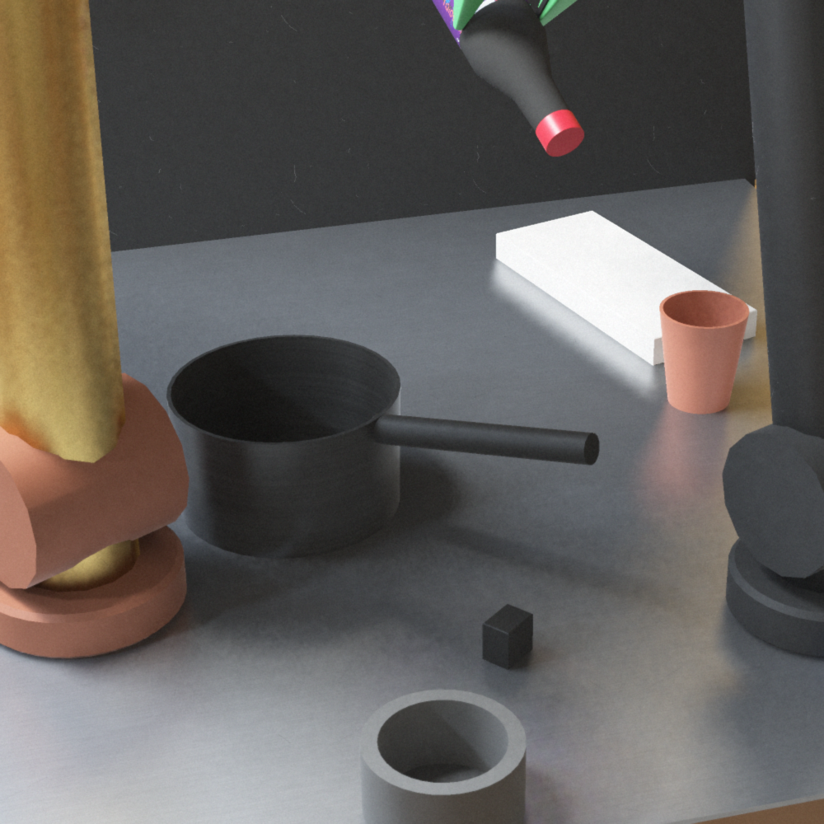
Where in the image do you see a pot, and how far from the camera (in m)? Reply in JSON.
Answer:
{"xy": [321, 473], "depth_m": 1.331}

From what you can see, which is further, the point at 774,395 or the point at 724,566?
the point at 724,566

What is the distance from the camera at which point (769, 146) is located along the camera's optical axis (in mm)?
1154

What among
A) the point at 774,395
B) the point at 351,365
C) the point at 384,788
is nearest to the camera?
the point at 384,788

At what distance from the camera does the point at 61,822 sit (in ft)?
3.66

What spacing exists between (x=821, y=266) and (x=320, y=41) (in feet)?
2.50

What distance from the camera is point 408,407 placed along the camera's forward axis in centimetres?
155.4

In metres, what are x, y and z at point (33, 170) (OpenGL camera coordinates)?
(-0.222, 0.141, -1.119)

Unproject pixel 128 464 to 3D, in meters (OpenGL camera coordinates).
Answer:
(-0.184, -0.034, -1.239)

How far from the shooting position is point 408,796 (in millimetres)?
1066

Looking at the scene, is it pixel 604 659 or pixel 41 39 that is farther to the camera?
pixel 604 659

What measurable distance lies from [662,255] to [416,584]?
1.784ft

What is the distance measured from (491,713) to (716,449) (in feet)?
1.43

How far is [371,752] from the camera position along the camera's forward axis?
1093 mm

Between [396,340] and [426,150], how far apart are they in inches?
11.35

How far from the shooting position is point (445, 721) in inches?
44.98

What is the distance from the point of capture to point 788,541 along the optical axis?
1223 millimetres

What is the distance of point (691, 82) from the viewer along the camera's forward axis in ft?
6.26
